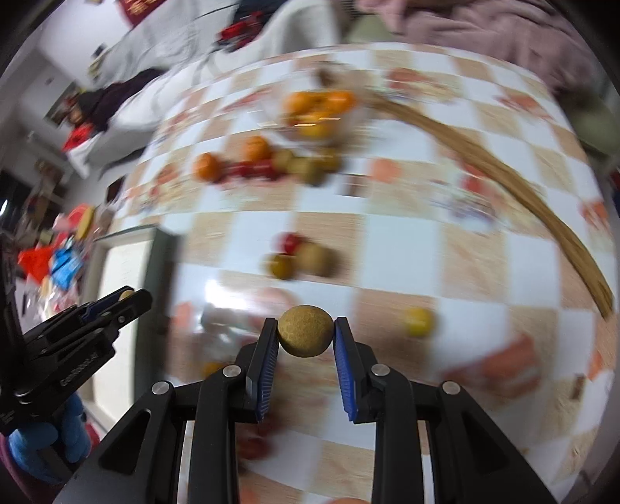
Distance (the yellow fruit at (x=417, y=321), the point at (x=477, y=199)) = 12.4 cm.
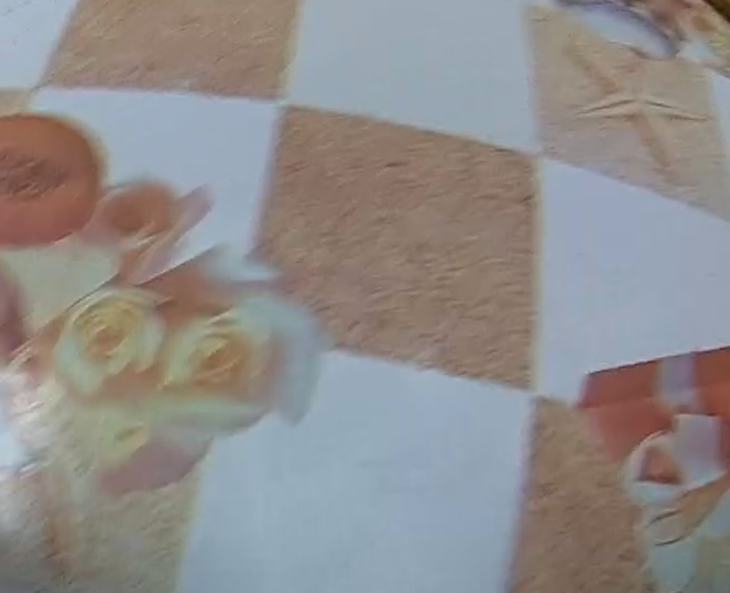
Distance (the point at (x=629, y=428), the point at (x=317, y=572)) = 7.8 cm.
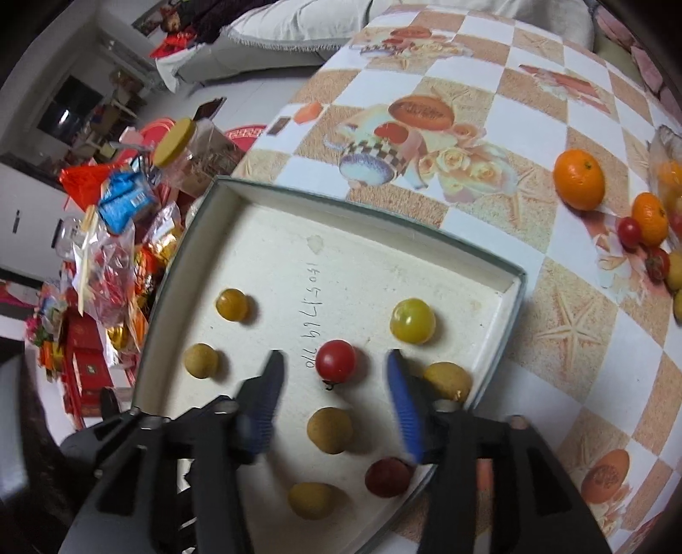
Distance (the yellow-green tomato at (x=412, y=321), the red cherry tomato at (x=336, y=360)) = 4.1 cm.
